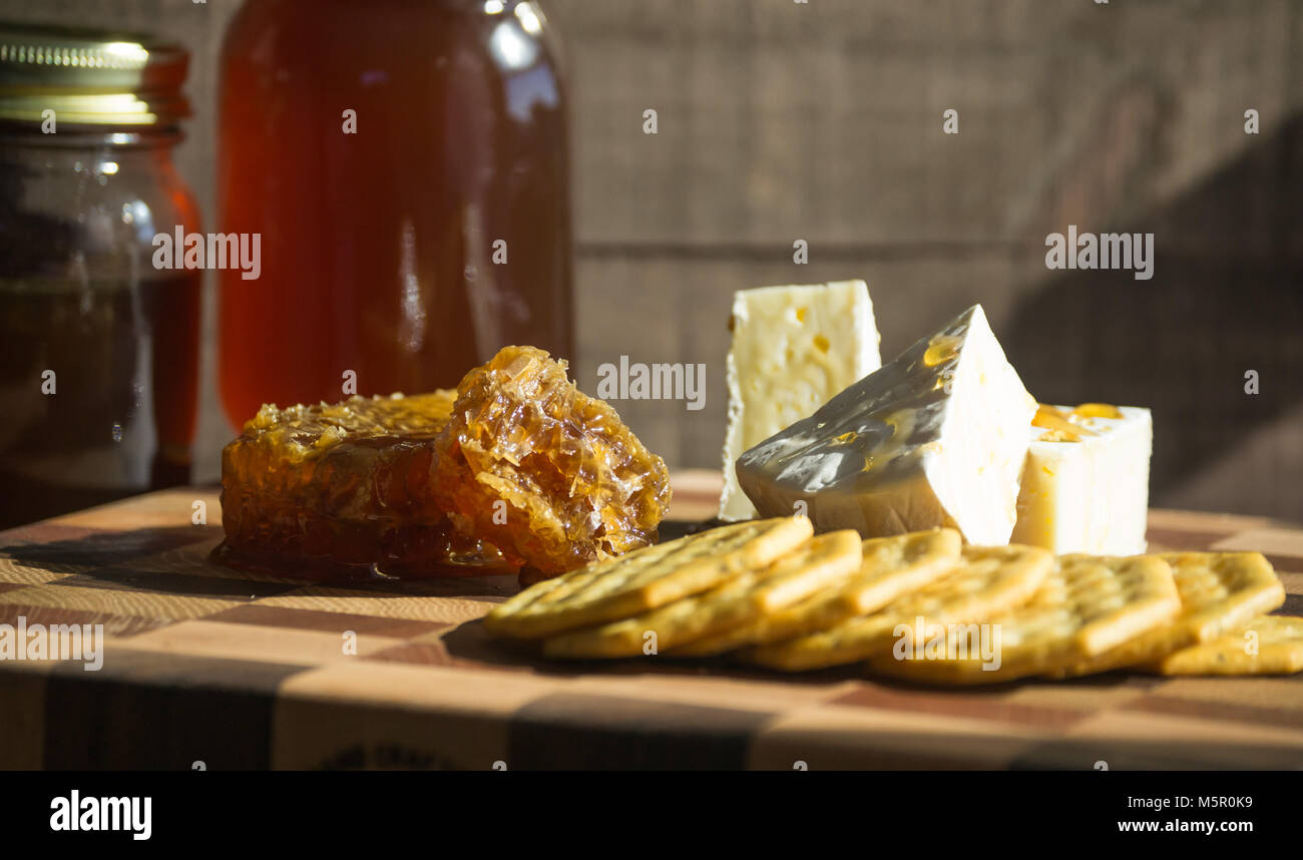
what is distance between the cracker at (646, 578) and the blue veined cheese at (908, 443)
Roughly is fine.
7 centimeters
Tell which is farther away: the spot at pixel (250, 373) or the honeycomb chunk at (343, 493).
the spot at pixel (250, 373)
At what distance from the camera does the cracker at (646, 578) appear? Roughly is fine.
37 centimeters
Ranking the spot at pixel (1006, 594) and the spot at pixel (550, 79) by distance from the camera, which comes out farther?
the spot at pixel (550, 79)
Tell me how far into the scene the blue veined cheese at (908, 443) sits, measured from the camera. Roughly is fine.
41 centimeters
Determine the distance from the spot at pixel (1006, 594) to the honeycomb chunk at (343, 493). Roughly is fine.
14 centimeters
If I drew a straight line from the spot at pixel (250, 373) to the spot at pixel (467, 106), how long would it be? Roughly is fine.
9 centimeters
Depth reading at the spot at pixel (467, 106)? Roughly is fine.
51 centimeters
